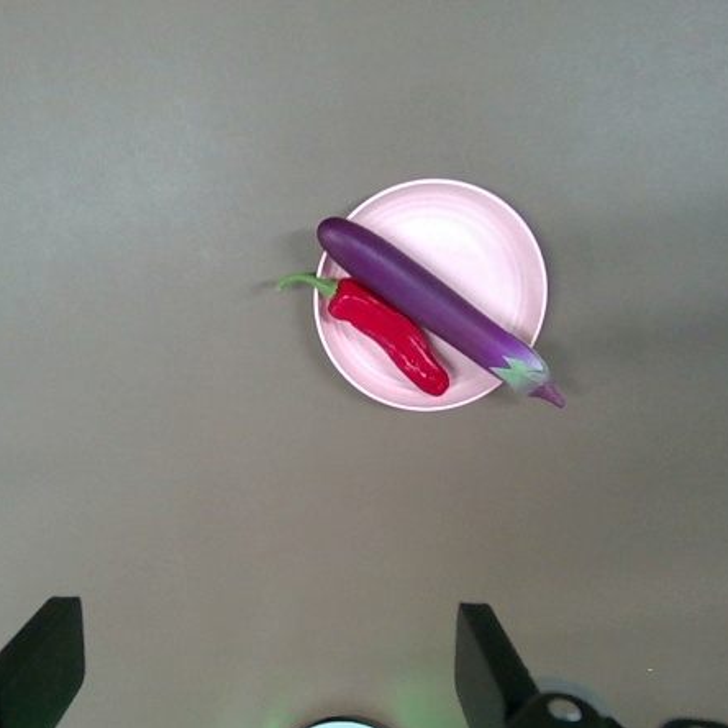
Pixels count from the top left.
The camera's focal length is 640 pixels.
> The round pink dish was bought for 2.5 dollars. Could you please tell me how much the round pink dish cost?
2.5 dollars.
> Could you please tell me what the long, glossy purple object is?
An eggplant.
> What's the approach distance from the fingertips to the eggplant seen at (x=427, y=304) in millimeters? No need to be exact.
About 368 mm.
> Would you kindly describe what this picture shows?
A purple eggplant and a red chili pepper rest on a round pink plate on a plain grey surface, with dark gripper parts at the bottom edge.
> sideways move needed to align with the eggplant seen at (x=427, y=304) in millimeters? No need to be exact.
105 mm to the right, approximately.
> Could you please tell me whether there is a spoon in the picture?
No, there isn't.
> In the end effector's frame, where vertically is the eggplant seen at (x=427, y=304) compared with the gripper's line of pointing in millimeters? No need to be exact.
Estimate: 109 mm up.
